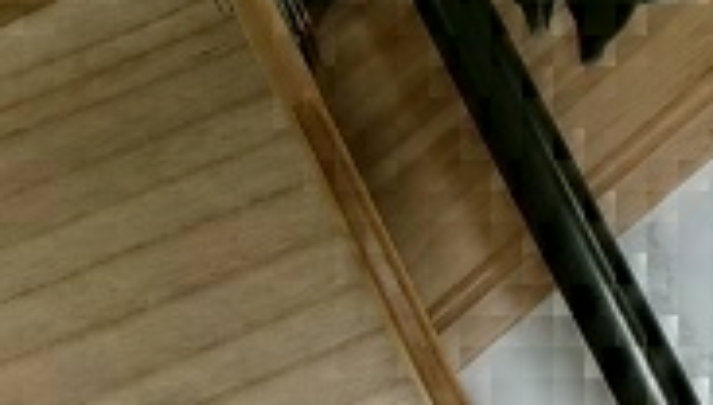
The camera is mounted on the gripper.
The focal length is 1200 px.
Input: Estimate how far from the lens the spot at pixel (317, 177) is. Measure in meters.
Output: 0.342 meters.
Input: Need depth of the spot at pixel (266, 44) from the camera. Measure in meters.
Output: 0.348 meters.
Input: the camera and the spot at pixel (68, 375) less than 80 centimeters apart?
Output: Yes.
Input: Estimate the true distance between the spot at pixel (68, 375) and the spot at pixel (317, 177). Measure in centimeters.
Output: 13.9 centimeters.
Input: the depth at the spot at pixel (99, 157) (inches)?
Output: 16.9 inches.
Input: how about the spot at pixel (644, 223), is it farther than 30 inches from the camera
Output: No.
